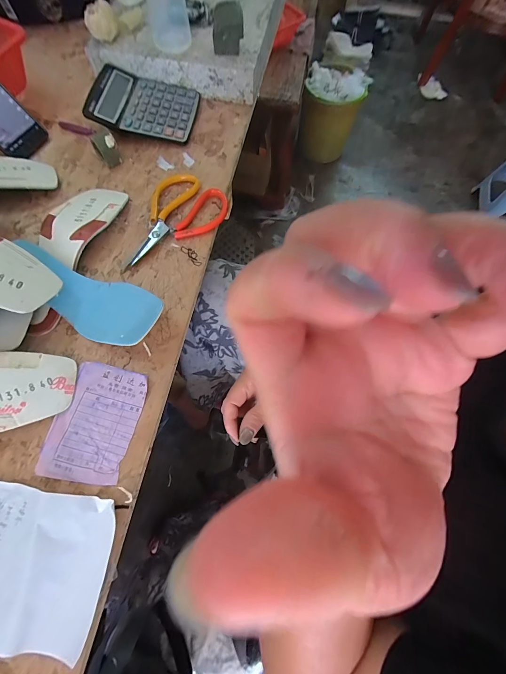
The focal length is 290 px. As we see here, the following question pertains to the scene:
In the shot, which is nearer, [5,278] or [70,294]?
[5,278]

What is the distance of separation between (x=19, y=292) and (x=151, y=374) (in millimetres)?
174

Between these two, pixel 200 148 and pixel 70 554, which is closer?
pixel 70 554

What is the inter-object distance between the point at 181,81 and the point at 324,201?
37.35 inches

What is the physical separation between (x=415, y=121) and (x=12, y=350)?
208.7 centimetres

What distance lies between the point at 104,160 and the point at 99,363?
13.20 inches

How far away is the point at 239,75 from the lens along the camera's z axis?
49.2cm

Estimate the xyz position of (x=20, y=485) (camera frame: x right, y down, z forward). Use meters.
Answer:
(-0.251, 0.161, 0.311)

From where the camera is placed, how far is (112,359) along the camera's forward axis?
1.202 ft

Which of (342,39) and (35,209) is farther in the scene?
(342,39)

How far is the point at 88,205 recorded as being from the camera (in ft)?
1.368

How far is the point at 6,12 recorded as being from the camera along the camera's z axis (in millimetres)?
595

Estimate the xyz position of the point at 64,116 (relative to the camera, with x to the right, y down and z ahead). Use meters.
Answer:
(-0.337, -0.393, 0.514)

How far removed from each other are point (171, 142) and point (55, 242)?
26.0cm

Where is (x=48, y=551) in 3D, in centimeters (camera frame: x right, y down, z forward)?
(-20.3, 21.2, 28.5)

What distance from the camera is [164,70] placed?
20.04 inches

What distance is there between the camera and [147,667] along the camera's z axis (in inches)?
15.12

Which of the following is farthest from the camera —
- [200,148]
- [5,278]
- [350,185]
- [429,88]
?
[429,88]

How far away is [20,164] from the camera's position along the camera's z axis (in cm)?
44.5

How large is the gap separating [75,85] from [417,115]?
5.878 ft

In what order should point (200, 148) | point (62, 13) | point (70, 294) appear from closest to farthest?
point (70, 294)
point (200, 148)
point (62, 13)

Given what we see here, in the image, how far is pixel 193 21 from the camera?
517 mm

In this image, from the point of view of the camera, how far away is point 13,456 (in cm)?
32.4
